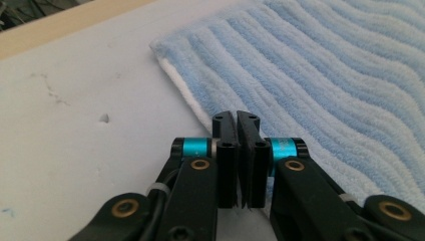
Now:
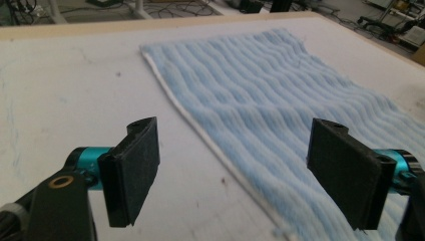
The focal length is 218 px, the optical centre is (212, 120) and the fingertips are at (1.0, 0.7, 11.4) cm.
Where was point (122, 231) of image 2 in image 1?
out of view
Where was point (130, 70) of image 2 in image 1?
[131, 107]
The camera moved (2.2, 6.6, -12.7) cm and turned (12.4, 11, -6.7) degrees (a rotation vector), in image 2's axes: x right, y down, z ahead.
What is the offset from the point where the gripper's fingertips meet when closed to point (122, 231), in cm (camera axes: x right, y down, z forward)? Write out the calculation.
Same point in image 1: out of view, so can't triangulate
Estimated depth ≈ 12.7 cm
Right of the camera = (x - centre x) * depth / focal length = (122 - 212) * 12.7 / 218 = -5.2 cm
Down from the camera = (y - centre y) * depth / focal length = (231 - 120) * 12.7 / 218 = 6.5 cm
From the fingertips = (right, down, depth) - fingertips = (-5.2, 6.5, 12.7) - (1.0, 0.7, 11.4) = (-6.2, 5.8, 1.3) cm
Is that point where the fingertips would close? no
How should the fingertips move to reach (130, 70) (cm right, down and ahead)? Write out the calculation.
Same point in image 1: (131, 107)
Lens distortion: small
Corrected for the turn = (131, 107) rotated by (-12.4, -11, 6.7) degrees = (78, 143)
Shift in y = 143 - 70 = 73 px
Pixels from centre = 143 - 120 = 23 px
Depth = (focal length * move down - pixels from centre * move ahead) / shift = (218 * 6.6 - 23 * (-12.7)) / 73 = (1438.8 - (-292.1)) / 73 = 1730.9 / 73 = 23.7 cm
Right of the camera = (x - centre x) * depth / focal length = (130 - 212) * 23.7 / 218 = -8.9 cm
Down from the camera = (y - centre y) * depth / focal length = (70 - 120) * 23.7 / 218 = -5.4 cm
From the fingertips = (right, down, depth) - fingertips = (-8.9, -5.4, 23.7) - (1.0, 0.7, 11.4) = (-9.9, -6.1, 12.3) cm
Is that point where the fingertips would close? no
